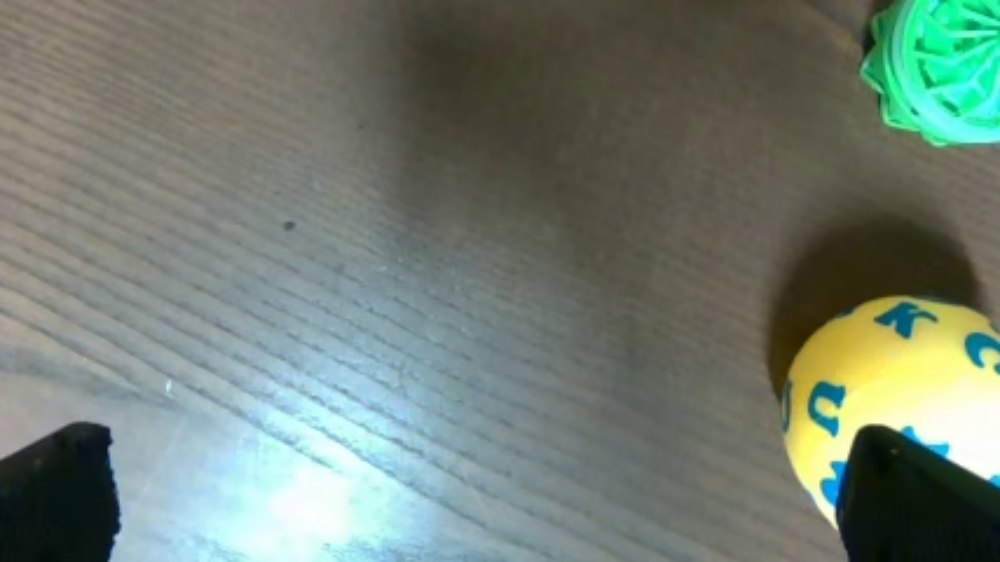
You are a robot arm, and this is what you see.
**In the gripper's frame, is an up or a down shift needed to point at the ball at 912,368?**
Down

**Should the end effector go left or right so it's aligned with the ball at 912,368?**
Right

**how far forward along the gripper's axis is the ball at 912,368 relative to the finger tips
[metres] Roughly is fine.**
~0.07 m

